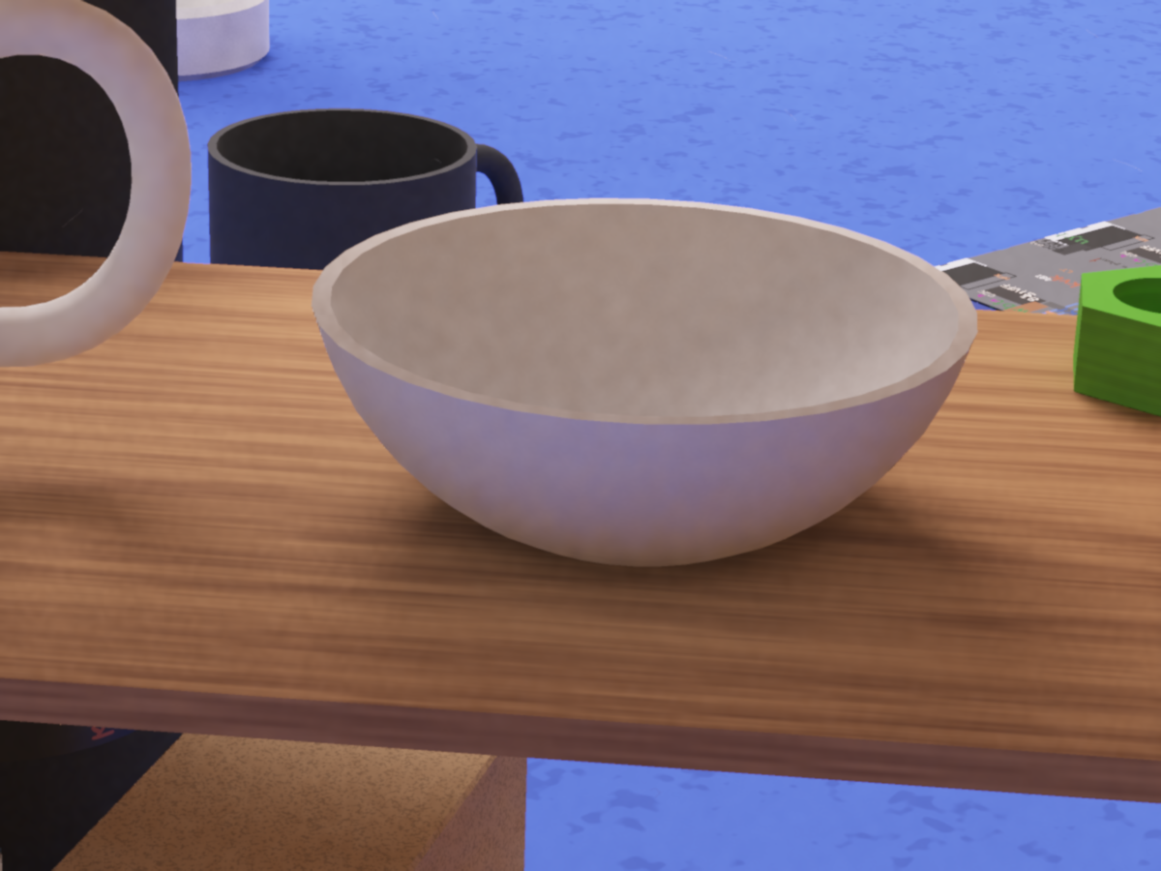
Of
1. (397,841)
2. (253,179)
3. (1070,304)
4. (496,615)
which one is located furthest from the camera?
(1070,304)

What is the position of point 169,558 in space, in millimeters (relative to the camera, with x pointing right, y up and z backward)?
(-64, -19, -435)

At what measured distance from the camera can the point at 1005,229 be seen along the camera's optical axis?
1.140 meters

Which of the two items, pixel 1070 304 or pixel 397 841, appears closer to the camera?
pixel 397 841

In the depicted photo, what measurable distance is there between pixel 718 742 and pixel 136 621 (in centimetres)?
9.0

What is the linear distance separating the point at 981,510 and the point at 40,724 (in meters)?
0.256

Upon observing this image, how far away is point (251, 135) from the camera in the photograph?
37.14 inches

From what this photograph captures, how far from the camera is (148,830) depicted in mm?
516

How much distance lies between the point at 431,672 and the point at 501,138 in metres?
0.853

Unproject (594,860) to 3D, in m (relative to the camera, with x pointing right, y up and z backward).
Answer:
(0.003, -0.103, -0.673)

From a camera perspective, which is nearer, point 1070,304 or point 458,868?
point 458,868

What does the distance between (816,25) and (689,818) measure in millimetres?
822

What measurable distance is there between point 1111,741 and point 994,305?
60.2 centimetres

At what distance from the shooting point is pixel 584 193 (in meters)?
1.169

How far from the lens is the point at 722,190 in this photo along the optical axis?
1.179 metres

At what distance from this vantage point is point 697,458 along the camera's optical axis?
40.1cm

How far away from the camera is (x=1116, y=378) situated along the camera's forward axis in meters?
0.507

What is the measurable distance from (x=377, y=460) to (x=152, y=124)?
0.069 meters

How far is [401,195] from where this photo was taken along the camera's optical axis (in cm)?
88.5

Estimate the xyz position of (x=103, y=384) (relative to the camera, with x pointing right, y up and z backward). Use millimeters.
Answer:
(-86, 9, -503)

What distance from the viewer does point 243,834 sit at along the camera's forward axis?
20.30 inches

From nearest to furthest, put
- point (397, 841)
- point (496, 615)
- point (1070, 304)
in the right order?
point (496, 615)
point (397, 841)
point (1070, 304)
